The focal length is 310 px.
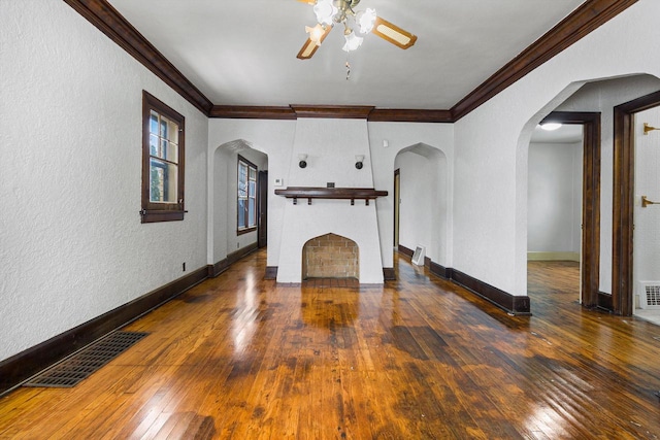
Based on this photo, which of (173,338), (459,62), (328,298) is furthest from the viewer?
(328,298)

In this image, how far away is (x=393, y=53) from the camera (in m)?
3.23

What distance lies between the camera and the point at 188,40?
3.10m

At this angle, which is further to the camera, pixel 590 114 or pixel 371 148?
pixel 371 148

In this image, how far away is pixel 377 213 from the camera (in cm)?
522

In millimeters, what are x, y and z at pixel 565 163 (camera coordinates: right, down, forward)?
(5465, -1315, 7184)

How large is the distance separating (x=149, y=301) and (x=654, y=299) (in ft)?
18.5

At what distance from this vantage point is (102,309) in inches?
107

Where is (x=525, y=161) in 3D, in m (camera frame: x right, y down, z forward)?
(2.20, -0.66, 3.49)

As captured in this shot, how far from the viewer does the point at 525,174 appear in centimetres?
349

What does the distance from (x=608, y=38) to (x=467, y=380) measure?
110 inches

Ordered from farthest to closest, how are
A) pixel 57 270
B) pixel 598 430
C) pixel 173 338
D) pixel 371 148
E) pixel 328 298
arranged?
pixel 371 148 > pixel 328 298 > pixel 173 338 > pixel 57 270 > pixel 598 430

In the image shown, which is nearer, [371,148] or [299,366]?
[299,366]

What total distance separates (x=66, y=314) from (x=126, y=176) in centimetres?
133

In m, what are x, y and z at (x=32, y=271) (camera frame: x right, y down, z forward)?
(-1.97, 0.34, 2.05)

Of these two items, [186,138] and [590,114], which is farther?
[186,138]

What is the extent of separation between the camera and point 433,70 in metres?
3.68

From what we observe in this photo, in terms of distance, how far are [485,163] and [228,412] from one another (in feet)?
13.2

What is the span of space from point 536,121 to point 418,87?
5.00 ft

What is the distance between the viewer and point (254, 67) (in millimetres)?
3646

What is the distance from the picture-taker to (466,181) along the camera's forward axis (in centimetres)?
471

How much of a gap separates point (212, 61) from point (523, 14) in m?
3.11

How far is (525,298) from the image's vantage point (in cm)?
344
